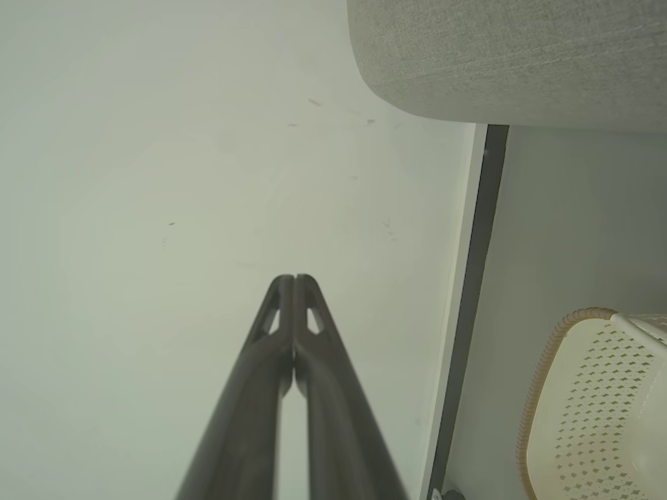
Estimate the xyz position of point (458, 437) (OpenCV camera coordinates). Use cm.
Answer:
(30.9, 46.5, 91.4)

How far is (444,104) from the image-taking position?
0.348 meters

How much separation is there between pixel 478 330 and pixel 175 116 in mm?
711

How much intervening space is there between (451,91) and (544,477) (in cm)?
50.0

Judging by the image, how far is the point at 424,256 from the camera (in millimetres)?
740

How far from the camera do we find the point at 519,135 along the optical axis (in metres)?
0.655

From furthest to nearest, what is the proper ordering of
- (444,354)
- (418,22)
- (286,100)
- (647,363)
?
(444,354) > (286,100) > (647,363) > (418,22)

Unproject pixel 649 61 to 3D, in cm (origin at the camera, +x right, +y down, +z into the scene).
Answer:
(12.2, -7.3, 15.1)

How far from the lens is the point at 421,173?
67.4cm

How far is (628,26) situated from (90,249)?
0.692m

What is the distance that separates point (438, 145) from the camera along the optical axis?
663 millimetres

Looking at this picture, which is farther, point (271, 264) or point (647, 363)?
point (271, 264)

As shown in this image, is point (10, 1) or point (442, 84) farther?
point (10, 1)

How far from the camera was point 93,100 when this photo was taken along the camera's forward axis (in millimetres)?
524

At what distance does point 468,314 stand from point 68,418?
0.866 m

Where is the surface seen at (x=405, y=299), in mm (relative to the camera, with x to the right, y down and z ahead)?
(145, 101, 770)

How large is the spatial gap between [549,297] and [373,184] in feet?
1.131

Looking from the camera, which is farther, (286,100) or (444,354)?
(444,354)

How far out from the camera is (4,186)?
53.2cm

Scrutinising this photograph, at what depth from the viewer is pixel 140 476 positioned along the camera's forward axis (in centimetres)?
80.3

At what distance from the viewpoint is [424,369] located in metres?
0.855

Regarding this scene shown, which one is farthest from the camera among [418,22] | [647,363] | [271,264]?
[271,264]

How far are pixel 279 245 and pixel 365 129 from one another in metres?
0.243
